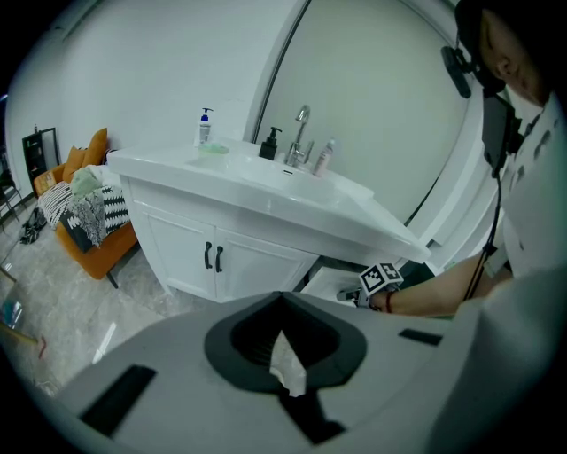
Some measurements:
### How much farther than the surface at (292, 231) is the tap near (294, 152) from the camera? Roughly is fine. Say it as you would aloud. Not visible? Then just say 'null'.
twenty-four centimetres

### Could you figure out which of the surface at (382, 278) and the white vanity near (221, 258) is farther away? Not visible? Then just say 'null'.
the white vanity near (221, 258)

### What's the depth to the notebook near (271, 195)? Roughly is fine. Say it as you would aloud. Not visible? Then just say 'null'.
null

